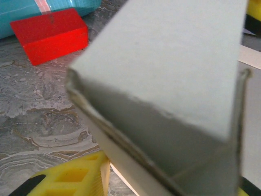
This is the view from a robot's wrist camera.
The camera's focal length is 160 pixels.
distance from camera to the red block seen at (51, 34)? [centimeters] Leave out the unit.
14.1
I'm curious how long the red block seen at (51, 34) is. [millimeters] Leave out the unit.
59
